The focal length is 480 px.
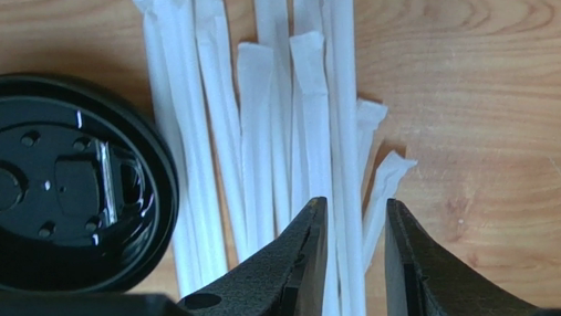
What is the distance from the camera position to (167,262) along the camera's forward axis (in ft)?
0.75

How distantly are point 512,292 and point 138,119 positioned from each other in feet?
0.68

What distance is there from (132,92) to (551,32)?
17.6cm

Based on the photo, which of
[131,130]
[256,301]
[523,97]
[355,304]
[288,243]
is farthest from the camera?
[355,304]

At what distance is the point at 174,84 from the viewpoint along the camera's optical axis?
190mm

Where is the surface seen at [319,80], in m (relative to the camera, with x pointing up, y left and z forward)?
(0.031, -0.016, 0.187)

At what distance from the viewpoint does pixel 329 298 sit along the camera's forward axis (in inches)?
9.10

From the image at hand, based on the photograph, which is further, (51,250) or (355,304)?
(355,304)

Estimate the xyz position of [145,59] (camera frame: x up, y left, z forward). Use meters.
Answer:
(0.038, 0.050, 0.193)

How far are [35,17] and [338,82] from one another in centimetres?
11.2

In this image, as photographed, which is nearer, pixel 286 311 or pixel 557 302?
pixel 286 311

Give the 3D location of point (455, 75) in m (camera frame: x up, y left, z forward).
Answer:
(0.036, -0.075, 0.197)

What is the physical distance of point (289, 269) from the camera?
0.09 meters

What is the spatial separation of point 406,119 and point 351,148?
28 millimetres

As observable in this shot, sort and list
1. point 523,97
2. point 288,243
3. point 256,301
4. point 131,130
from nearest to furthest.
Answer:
point 256,301, point 288,243, point 131,130, point 523,97

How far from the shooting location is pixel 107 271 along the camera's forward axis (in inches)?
7.91

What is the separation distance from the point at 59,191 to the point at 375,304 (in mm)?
155

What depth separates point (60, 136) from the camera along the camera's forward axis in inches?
7.58

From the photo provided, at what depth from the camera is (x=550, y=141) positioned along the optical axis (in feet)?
0.69

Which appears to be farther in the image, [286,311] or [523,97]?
[523,97]

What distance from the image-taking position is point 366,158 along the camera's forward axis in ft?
0.69

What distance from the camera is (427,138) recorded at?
8.19 inches
